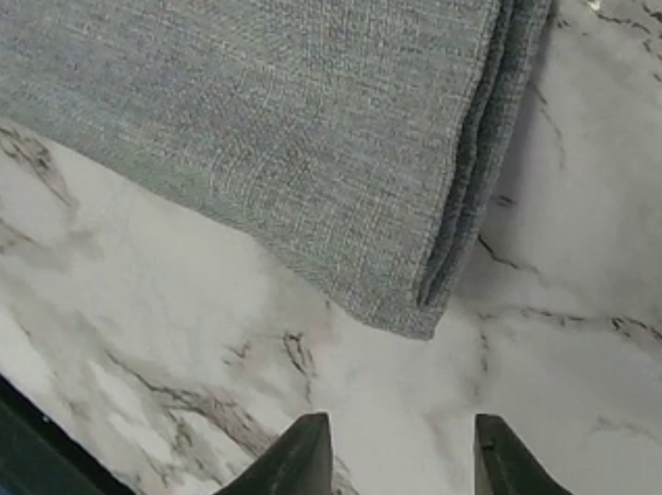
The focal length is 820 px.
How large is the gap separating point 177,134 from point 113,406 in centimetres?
12.5

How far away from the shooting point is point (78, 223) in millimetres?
241

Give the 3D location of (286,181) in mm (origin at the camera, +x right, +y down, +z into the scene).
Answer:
(-9, -13, 172)

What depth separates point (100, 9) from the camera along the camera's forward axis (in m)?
0.19

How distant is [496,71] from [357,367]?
87 mm

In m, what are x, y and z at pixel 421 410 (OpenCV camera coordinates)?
(0.022, 0.040, 0.197)

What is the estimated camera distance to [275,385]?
22.5cm

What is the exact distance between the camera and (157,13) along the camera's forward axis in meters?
0.19

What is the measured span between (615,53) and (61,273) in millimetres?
182

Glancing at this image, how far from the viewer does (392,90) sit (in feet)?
0.52

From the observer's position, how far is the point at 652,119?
134 mm

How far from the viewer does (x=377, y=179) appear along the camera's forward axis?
161mm

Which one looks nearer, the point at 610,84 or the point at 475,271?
the point at 610,84

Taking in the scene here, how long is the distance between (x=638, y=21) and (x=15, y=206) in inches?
7.48

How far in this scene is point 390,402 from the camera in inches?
7.96

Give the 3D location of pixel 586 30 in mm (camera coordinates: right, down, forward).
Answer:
(42, -36, 134)

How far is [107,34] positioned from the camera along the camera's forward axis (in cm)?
19.6

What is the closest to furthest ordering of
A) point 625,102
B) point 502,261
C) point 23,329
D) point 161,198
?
point 625,102 < point 502,261 < point 161,198 < point 23,329

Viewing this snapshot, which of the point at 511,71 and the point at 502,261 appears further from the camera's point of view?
the point at 502,261

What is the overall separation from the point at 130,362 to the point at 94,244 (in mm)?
41

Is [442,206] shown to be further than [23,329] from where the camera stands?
No

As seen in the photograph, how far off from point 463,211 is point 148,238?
0.10 metres

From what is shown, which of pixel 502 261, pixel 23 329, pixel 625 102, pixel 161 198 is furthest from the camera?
pixel 23 329
